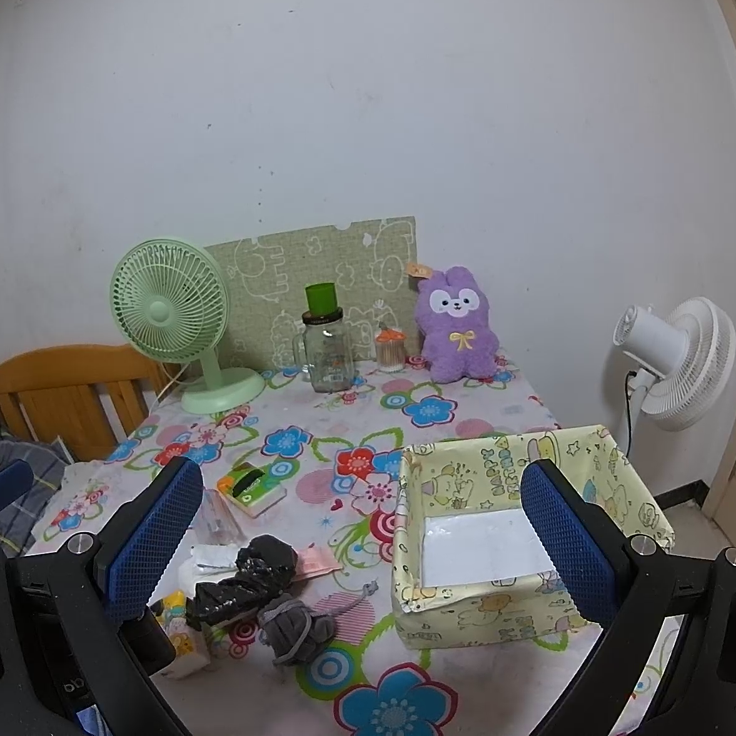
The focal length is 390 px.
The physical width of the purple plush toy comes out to 122 mm.
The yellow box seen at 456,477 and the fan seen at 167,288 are 486 mm apart.
